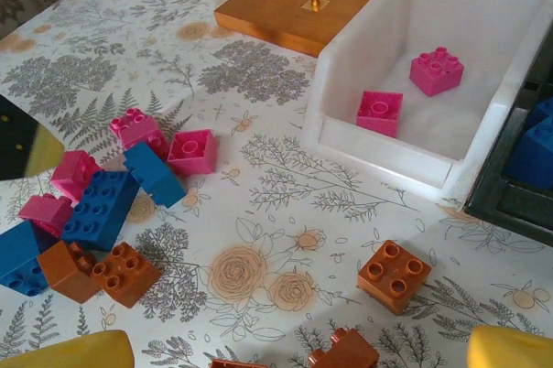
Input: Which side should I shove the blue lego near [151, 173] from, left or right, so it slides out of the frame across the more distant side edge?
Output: left
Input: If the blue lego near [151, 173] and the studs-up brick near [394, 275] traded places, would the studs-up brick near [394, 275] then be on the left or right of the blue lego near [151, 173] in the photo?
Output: left
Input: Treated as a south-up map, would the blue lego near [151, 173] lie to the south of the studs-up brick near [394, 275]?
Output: yes
